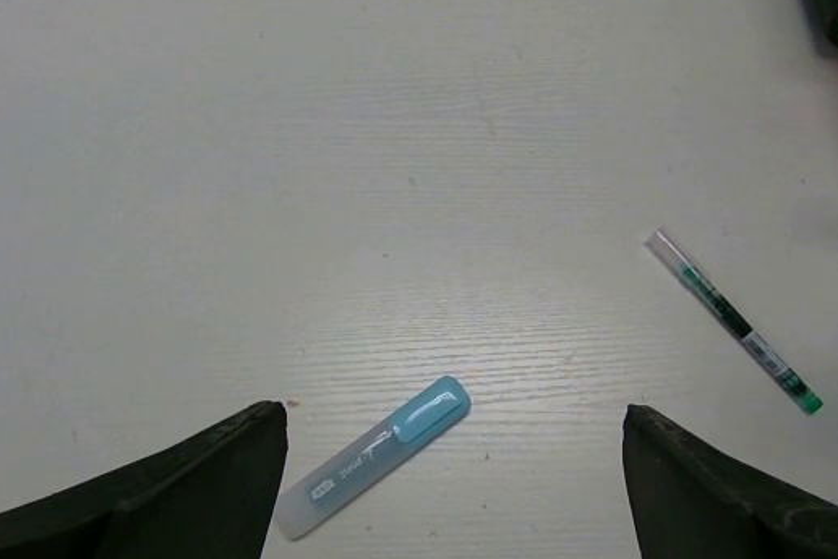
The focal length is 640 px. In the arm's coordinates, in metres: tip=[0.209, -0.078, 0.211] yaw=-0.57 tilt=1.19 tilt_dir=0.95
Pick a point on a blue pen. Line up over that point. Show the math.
Blue pen: at (441, 405)
Where the gripper would land: (422, 491)
Offset right in the picture ~ 0.008 m
Offset up in the picture ~ 0.045 m
Picture right, in the arm's axes = (cos(yaw), sin(yaw)) = (cos(-0.57), sin(-0.57)) = (0.842, -0.540)
Picture up, in the arm's axes = (-sin(yaw), cos(yaw)) = (0.540, 0.842)
Move = offset right * picture right + offset up * picture up = 0.008 * (0.842, -0.540) + 0.045 * (0.540, 0.842) = (0.031, 0.034) m
Goal = tip + move = (0.209, -0.078) + (0.031, 0.034) = (0.240, -0.044) m
Length of the move = sqrt(0.031**2 + 0.034**2) = 0.046 m
Already lined up (within 0.02 m)? 0.046 >= 0.02, so no
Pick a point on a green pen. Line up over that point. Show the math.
Green pen: at (660, 242)
Where the gripper would land: (422, 491)
Offset right in the picture ~ 0.142 m
Offset up in the picture ~ 0.151 m
Picture right, in the arm's axes = (cos(yaw), sin(yaw)) = (cos(-0.57), sin(-0.57)) = (0.842, -0.540)
Picture up, in the arm's axes = (-sin(yaw), cos(yaw)) = (0.540, 0.842)
Move = offset right * picture right + offset up * picture up = 0.142 * (0.842, -0.540) + 0.151 * (0.540, 0.842) = (0.201, 0.050) m
Goal = tip + move = (0.209, -0.078) + (0.201, 0.050) = (0.410, -0.028) m
Length of the move = sqrt(0.201**2 + 0.050**2) = 0.207 m
Already lined up (within 0.02 m)? 0.207 >= 0.02, so no
